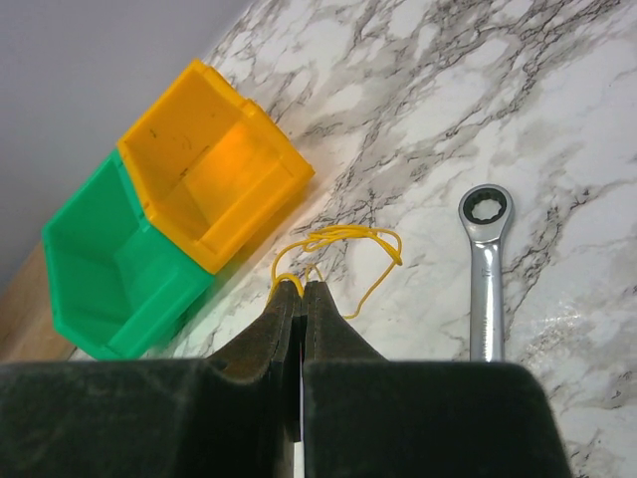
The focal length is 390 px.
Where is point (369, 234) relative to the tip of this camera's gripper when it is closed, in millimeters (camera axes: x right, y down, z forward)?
(42, -25, 140)

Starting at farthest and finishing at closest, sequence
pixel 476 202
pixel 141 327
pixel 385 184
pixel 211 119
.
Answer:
pixel 211 119 → pixel 141 327 → pixel 385 184 → pixel 476 202

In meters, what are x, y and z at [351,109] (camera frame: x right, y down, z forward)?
(0.028, -0.120, 0.356)

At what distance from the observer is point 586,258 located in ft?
0.704

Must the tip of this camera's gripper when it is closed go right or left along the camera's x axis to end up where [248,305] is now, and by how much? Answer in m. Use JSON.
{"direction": "left", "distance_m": 0.055}

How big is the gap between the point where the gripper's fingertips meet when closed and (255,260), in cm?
20.0

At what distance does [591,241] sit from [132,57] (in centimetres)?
55.4

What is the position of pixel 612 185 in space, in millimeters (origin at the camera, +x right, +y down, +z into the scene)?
(168, -32, 222)

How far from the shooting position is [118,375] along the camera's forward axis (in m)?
0.033

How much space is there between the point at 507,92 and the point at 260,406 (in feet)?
0.993

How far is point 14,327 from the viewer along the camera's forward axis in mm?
494

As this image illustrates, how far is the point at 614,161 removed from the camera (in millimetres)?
227

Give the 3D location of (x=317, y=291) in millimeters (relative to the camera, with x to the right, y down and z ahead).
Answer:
(-1, 17, 129)

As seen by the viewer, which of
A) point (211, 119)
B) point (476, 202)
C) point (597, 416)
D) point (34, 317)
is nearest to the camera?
point (597, 416)

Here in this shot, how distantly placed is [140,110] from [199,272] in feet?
1.159

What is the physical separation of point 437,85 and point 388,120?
48mm

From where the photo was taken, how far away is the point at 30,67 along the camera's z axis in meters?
0.460

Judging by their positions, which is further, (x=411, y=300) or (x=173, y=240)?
(x=173, y=240)

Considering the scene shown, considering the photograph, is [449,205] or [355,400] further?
[449,205]

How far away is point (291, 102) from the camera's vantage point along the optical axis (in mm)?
406

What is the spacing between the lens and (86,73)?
0.493 m

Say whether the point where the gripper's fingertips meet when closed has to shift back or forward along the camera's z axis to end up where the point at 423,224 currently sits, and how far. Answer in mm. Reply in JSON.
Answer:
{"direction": "forward", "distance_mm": 125}

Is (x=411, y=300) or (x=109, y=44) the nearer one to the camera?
(x=411, y=300)

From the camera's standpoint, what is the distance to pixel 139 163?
368mm

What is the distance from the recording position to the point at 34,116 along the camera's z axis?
48.7cm

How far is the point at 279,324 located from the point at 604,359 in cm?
18.3

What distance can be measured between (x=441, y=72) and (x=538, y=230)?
0.529 ft
